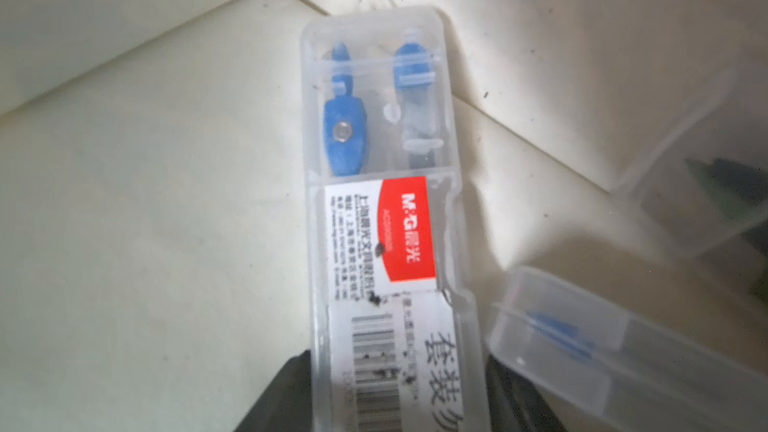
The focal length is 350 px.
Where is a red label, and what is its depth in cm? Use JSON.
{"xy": [402, 212], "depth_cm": 8.9}
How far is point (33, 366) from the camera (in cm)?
9.5
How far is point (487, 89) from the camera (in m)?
0.112
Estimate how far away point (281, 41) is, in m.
0.122
